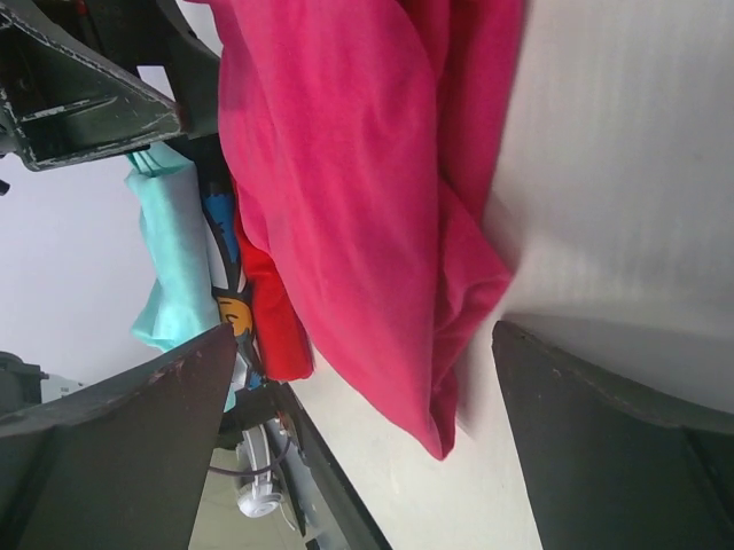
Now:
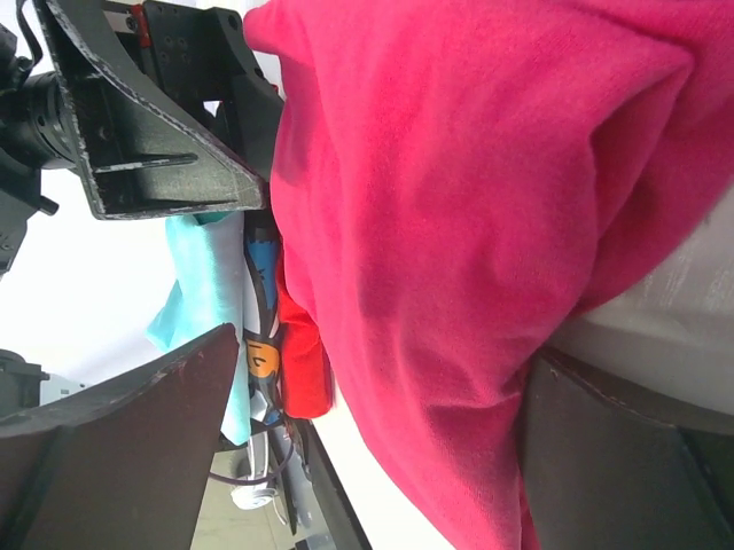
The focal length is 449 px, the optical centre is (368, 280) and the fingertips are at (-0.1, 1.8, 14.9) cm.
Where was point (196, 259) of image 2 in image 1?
[158, 215]
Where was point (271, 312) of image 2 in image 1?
[235, 265]
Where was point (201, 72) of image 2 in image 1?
[137, 36]
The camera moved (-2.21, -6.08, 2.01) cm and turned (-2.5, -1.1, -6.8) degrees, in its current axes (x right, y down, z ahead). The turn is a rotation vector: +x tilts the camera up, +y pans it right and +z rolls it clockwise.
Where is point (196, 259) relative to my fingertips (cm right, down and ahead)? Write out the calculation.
In image 1: (158, 215)
Lens distortion: small
Without the rotation = (158, 215) rotated by (2.5, 1.1, 6.8) degrees = (177, 172)
Parallax in y = 172 − 259 = -87 px
Pixels from centre = 172 − 280 = -108 px
Depth = (focal length × move down − pixels from centre × move ahead) / parallax = (449 × (-6.08) − (-108) × 2.01) / (-87) = (-2729.92 − (-217.08)) / (-87) = -2512.84 / (-87) = 28.9 cm
Right of the camera = (x − centre x) × depth / focal length = (196 − 368) × 28.9 / 449 = -11.1 cm
Down from the camera = (y − centre y) × depth / focal length = (259 − 280) × 28.9 / 449 = -1.4 cm
Offset = (right, down, depth) − fingertips = (-11.1, -1.4, 28.9) − (-0.1, 1.8, 14.9) = (-11.0, -3.2, 14.0) cm
Would the fingertips close on that exact spot? no
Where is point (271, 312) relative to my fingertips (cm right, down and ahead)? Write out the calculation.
In image 1: (235, 265)
Lens distortion: small
Without the rotation = (235, 265) rotated by (2.5, 1.1, 6.8) degrees = (248, 230)
Parallax in y = 230 − 312 = -82 px
Pixels from centre = 230 − 280 = -50 px
Depth = (focal length × move down − pixels from centre × move ahead) / parallax = (449 × (-6.08) − (-50) × 2.01) / (-82) = (-2729.92 − (-100.5)) / (-82) = -2629.42 / (-82) = 32.1 cm
Right of the camera = (x − centre x) × depth / focal length = (271 − 368) × 32.1 / 449 = -6.9 cm
Down from the camera = (y − centre y) × depth / focal length = (312 − 280) × 32.1 / 449 = 2.3 cm
Offset = (right, down, depth) − fingertips = (-6.9, 2.3, 32.1) − (-0.1, 1.8, 14.9) = (-6.8, 0.5, 17.2) cm
Would the fingertips close on that exact spot? no
